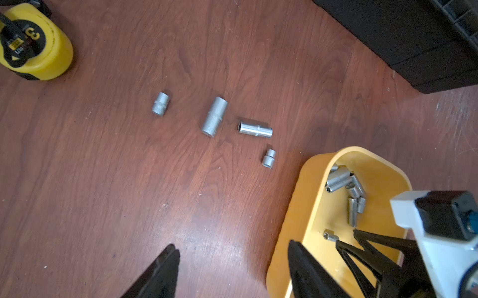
If you packed items into a bag while scanning the picture left to right, would the slim socket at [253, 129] go in after the yellow tape measure? Answer: yes
From the camera's view, to sweep the yellow tape measure away from the gripper, do you sweep to the right? Answer: no
If the photo were flipped upside down, which of the yellow tape measure or the slim socket would end up nearer the top edge? Answer: the slim socket
